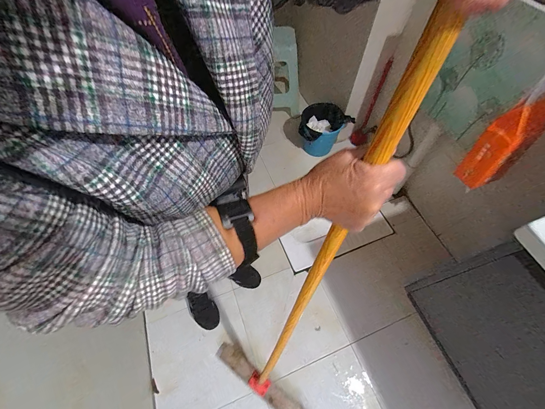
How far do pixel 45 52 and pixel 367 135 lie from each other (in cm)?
199.2

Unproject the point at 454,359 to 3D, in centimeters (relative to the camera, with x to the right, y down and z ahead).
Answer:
(58.5, 49.7, 79.4)

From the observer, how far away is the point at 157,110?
157mm

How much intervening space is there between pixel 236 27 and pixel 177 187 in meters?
0.126

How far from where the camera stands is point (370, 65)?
1.392 metres

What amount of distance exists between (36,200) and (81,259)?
2.00 inches

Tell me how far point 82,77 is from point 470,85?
1.536 meters

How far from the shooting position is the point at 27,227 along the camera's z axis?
144 millimetres

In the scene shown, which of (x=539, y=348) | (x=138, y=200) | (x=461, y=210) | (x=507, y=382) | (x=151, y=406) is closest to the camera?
(x=138, y=200)

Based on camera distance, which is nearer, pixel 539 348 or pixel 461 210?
pixel 539 348

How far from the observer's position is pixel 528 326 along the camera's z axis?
56.3 centimetres

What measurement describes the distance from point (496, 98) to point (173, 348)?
173.9 centimetres

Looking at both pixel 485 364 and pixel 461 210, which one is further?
pixel 461 210

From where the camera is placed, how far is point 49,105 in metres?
0.123

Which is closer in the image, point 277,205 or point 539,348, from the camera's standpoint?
point 277,205

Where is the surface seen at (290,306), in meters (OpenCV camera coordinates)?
(0.084, 0.486, 1.183)

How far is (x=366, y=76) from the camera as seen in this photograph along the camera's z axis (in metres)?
1.445

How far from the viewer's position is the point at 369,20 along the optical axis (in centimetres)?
117.7

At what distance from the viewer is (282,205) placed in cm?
28.6

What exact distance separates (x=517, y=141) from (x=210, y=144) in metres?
1.302

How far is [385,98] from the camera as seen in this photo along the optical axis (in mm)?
1649

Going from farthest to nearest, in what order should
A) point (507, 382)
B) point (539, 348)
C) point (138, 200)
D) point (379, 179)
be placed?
point (507, 382), point (539, 348), point (379, 179), point (138, 200)

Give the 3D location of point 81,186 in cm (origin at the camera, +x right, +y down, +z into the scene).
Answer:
(-10.6, -1.0, 13.7)
